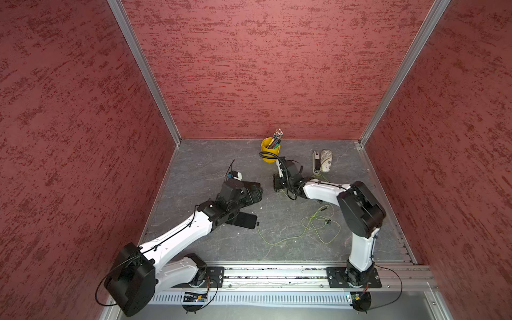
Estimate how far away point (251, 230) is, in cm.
87.5
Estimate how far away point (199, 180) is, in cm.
105.4
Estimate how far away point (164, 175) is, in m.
1.124
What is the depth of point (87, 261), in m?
0.626
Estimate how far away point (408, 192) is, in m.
0.900
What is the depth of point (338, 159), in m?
1.151
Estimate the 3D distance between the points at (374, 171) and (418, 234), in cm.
40.7
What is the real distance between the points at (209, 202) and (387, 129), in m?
0.997
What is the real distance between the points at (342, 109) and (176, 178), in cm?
100.3
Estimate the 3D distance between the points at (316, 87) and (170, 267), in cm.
96.3
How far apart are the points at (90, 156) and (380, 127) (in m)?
1.336
